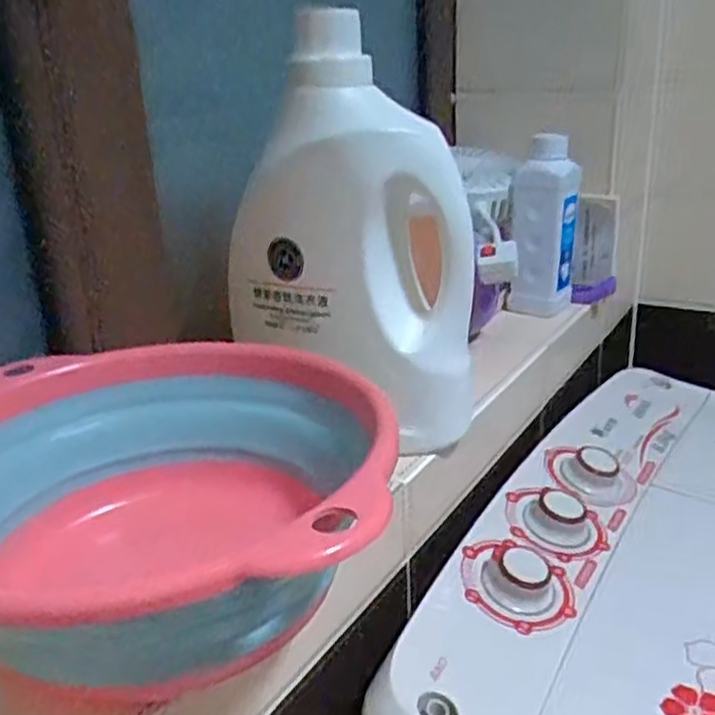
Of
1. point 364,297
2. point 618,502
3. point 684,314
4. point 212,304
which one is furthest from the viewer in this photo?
point 684,314

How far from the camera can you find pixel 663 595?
59.6 cm

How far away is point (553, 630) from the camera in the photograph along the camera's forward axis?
561 mm

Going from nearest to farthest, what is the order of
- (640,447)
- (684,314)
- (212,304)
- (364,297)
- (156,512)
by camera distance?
(156,512)
(364,297)
(212,304)
(640,447)
(684,314)

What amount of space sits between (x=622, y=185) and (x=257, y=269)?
0.50m

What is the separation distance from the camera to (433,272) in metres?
0.59

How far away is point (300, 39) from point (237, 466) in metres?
0.30

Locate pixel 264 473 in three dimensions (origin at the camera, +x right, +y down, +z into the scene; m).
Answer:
(-0.062, 0.077, 0.517)

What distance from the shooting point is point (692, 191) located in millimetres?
925

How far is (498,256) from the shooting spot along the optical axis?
718 millimetres

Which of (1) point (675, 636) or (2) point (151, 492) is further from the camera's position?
(1) point (675, 636)

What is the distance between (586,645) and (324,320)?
30.0 centimetres

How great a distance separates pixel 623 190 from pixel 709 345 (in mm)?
373

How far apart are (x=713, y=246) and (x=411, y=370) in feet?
2.14

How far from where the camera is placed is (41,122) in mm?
523

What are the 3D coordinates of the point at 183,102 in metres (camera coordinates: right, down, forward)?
(-0.132, -0.193, 0.585)

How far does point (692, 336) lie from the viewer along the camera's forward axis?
1.13m

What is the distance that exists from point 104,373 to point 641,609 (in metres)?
0.43

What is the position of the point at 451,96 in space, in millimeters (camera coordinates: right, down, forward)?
(134, -373, 1102)

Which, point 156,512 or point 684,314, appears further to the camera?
point 684,314

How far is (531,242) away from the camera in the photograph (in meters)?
0.85

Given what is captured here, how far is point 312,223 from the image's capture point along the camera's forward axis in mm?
549

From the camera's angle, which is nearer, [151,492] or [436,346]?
[151,492]
